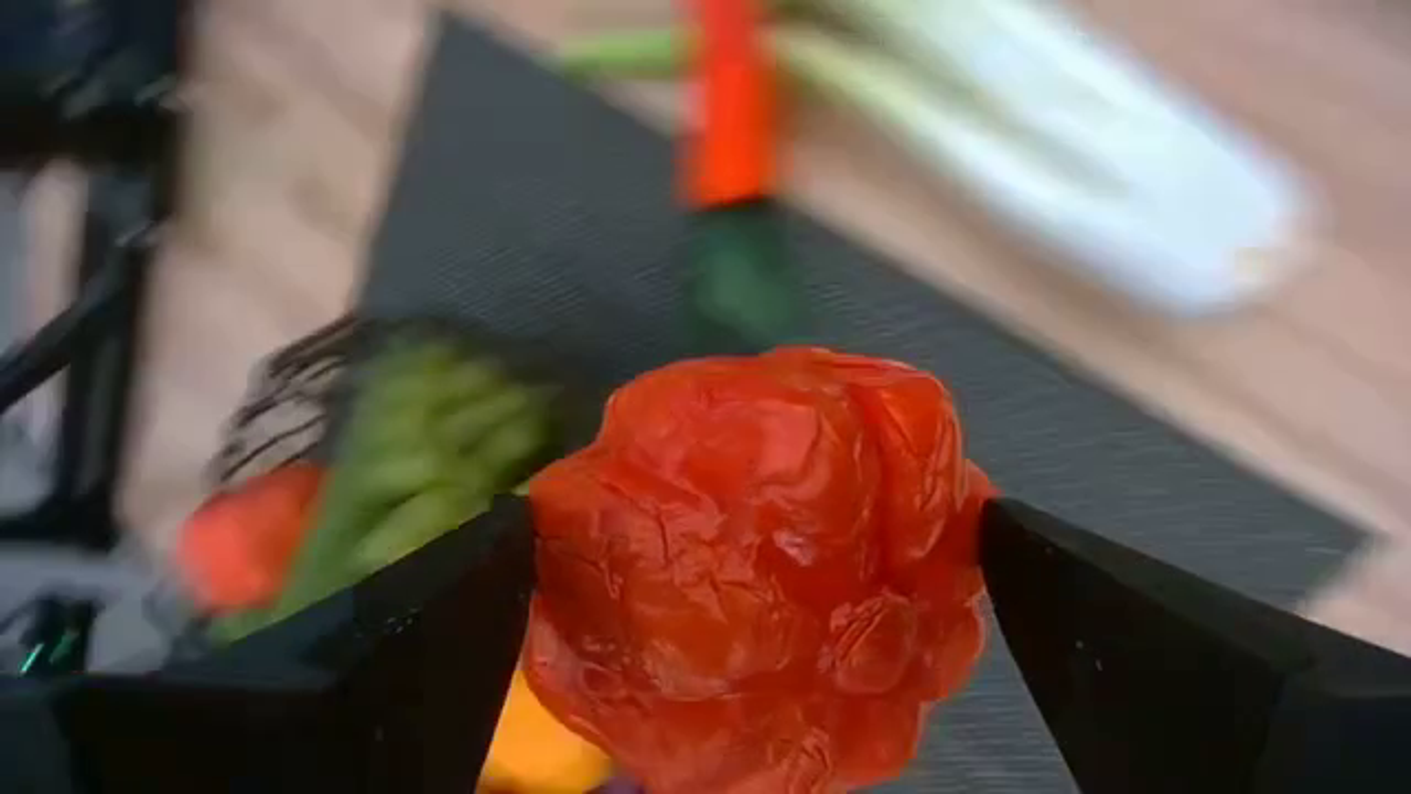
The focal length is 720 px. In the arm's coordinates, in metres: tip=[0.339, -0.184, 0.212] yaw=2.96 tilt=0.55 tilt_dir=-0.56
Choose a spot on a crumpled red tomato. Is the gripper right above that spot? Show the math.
Crumpled red tomato: pixel (757, 561)
Where the gripper would land: (767, 527)
Offset right in the picture ≈ 0.004 m
Offset up in the picture ≈ 0.000 m
Picture right, in the arm's axes = (cos(yaw), sin(yaw)) = (cos(2.96), sin(2.96)) = (-0.984, 0.181)
Picture up, in the arm's axes = (-sin(yaw), cos(yaw)) = (-0.181, -0.984)
Move = offset right * picture right + offset up * picture up = 0.004 * (-0.984, 0.181) + 0.000 * (-0.181, -0.984) = (-0.004, 0.001) m
Target = tip + move = (0.339, -0.184) + (-0.004, 0.001) = (0.335, -0.183) m
Length of the move = sqrt((-0.004)^2 + 0.001^2) = 0.004 m
Lined up (within 0.02 m)? 0.004 < 0.02, so yes
